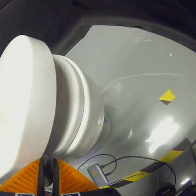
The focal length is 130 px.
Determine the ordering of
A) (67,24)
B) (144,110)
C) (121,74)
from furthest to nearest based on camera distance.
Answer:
(67,24) → (121,74) → (144,110)

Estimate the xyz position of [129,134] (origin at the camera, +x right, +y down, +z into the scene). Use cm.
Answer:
(15.7, 18.0, 53.3)

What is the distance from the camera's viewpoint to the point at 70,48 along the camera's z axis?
107.0 cm

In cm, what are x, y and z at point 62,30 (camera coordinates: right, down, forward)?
(-24.0, -69.4, 92.0)

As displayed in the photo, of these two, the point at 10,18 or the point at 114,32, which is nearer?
the point at 10,18

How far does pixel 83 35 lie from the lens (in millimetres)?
1078

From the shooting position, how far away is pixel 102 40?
88.5cm

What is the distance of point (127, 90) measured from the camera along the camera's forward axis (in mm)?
626

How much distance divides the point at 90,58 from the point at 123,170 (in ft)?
2.687

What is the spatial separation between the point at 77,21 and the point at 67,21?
10.6 centimetres

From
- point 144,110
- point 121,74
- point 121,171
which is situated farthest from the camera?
point 121,74

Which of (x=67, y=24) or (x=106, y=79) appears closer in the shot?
(x=106, y=79)

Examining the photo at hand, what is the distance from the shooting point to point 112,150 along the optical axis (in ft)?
1.751

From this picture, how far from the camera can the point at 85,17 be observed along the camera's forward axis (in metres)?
0.881

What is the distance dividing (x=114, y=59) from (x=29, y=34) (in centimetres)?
63.3

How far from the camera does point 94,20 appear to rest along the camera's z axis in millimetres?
913

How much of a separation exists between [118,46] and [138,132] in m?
0.635

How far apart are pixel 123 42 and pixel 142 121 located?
60.5 centimetres

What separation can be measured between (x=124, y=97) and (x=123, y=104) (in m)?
0.040

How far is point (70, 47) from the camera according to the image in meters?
1.073

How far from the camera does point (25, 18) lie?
1.933ft

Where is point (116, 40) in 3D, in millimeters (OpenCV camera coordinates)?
(180, -476, 831)

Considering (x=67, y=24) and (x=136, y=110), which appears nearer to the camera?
(x=136, y=110)
